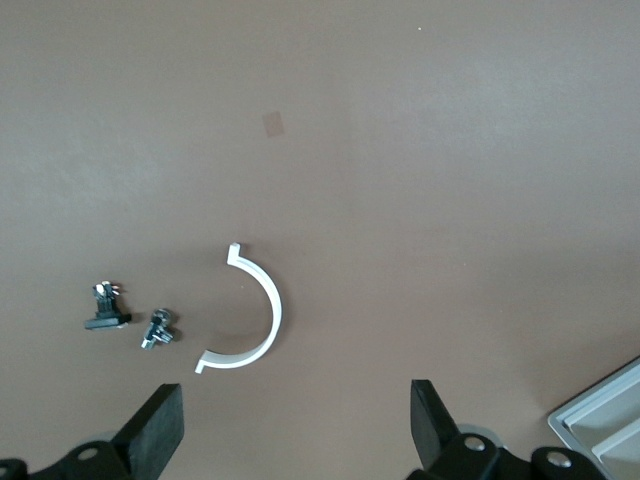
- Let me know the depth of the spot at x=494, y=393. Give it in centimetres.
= 55.6
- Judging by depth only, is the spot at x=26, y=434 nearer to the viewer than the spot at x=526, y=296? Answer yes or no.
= no
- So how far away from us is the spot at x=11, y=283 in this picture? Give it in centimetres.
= 56.4
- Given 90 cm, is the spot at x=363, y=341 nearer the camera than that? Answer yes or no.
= yes
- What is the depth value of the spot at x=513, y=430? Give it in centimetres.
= 56.5
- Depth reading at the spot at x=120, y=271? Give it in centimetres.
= 55.2
